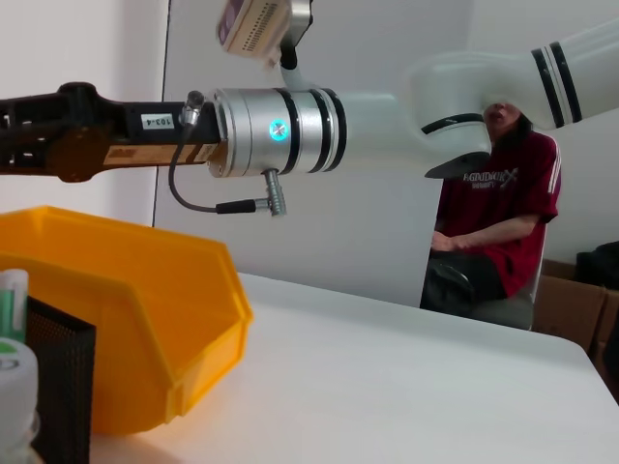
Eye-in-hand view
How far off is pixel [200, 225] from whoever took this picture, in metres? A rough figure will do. 0.85 metres or so.
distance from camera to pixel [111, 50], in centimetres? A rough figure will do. Its depth is about 68 centimetres.
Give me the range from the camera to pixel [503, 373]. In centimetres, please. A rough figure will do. Somewhere near 62 centimetres.
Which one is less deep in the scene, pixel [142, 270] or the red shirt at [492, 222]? Pixel [142, 270] sits closer.
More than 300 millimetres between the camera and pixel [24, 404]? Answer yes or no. No
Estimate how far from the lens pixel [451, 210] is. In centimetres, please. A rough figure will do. Approximately 222 centimetres.
